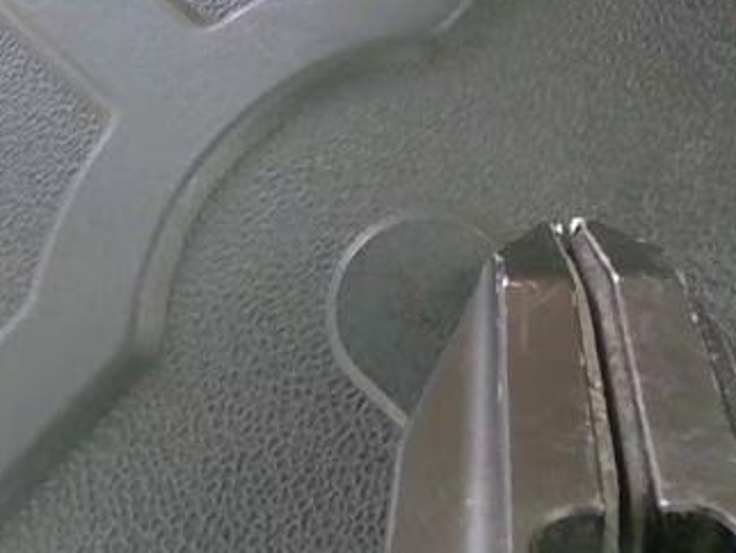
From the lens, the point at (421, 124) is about 10.9 centimeters away.
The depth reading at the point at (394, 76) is 11.2 centimeters.
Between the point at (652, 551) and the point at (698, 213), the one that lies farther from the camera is the point at (698, 213).
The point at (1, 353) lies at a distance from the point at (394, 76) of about 5.5 centimeters.
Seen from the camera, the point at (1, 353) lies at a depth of 10.7 centimeters.
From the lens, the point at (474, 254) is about 10.0 centimeters away.
